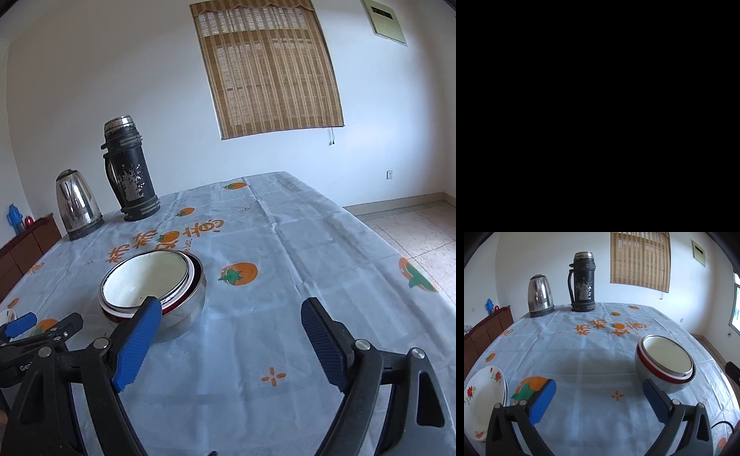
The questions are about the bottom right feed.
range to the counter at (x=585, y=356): 24.8 cm
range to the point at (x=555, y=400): 15.4 cm
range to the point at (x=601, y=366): 22.3 cm
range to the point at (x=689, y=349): 27.8 cm
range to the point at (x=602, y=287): 156.9 cm
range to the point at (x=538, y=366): 21.5 cm
